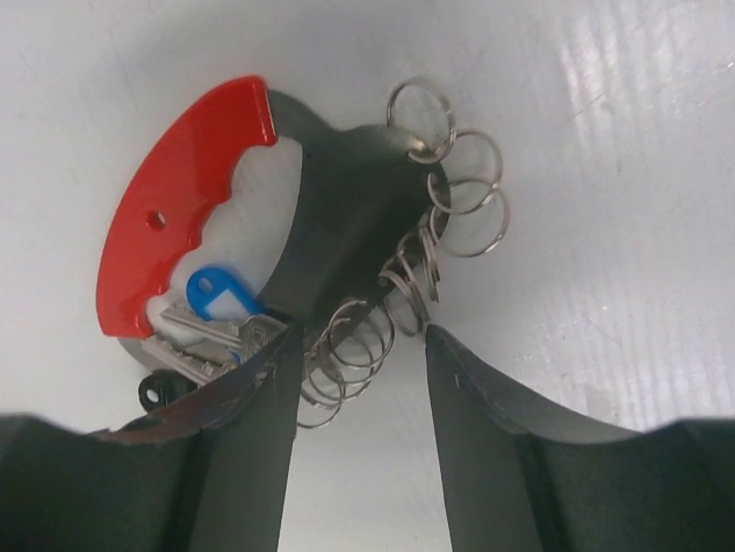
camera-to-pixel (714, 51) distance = 10.7 cm
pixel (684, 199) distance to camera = 12.0 cm
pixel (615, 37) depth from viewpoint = 11.0 cm
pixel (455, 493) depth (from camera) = 10.2 cm
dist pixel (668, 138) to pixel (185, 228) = 14.4 cm
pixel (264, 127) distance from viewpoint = 13.3 cm
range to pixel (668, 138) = 11.5 cm
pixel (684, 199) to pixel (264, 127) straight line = 11.8 cm
